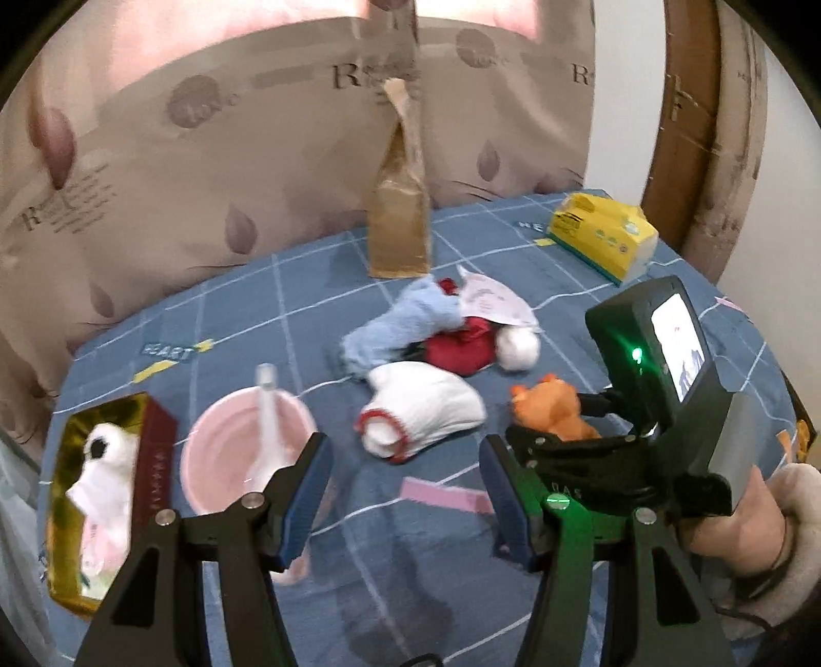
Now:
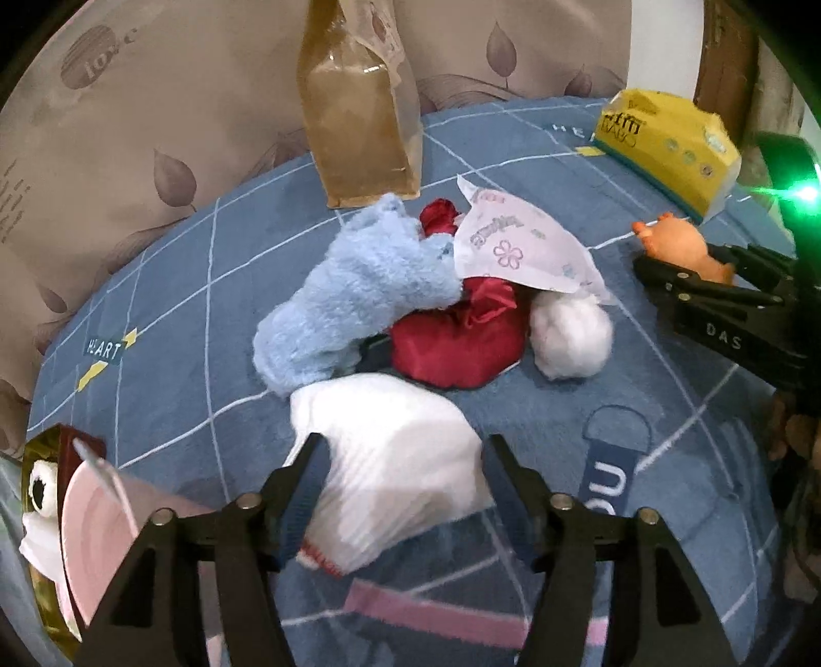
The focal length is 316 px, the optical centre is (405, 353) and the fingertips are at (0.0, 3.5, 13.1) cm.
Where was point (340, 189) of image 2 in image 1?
[380, 264]
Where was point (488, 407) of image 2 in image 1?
[475, 384]
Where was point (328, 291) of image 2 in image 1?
[404, 314]
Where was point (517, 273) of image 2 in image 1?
[490, 315]
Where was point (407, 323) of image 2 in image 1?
[435, 337]
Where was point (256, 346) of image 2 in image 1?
[347, 346]
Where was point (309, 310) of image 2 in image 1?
[392, 323]
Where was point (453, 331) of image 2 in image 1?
[458, 343]
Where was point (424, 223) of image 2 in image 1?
[444, 290]
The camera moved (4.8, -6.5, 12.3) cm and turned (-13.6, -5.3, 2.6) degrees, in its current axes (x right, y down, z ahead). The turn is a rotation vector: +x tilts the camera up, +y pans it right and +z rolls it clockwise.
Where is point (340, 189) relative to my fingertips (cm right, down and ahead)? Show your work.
In image 1: (380, 264)
Lens distortion: too large to triangulate
Estimated depth ~ 22.4 cm
Right of the camera ~ -5.1 cm
Down from the camera ~ -13.1 cm
From the fingertips = (right, down, depth) - fingertips = (-5.1, -13.1, 22.4) - (0.0, 3.5, 13.1) = (-5.1, -16.6, 9.3) cm
Would closing now pinch that exact spot? no
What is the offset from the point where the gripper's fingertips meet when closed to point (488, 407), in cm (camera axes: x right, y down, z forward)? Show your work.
In image 1: (475, 384)
Lens distortion: small
Without the rotation = (475, 384) rotated by (13.6, 5.3, -2.6) degrees = (507, 304)
Disparity in y = 304 - 407 = -103 px
Pixels from centre = 304 - 353 = -49 px
Depth = (focal length * move down - pixels from centre * move ahead) / disparity = (316 * (-6.5) - (-49) * 12.3) / (-103) = (-2054 - (-602.7)) / (-103) = -1451.3 / (-103) = 14.1 cm
Right of the camera ~ 3.9 cm
Down from the camera ~ 2.5 cm
From the fingertips = (right, down, depth) - fingertips = (3.9, 2.5, 14.1) - (0.0, 3.5, 13.1) = (3.9, -1.0, 1.0) cm
Would closing now pinch that exact spot? maybe
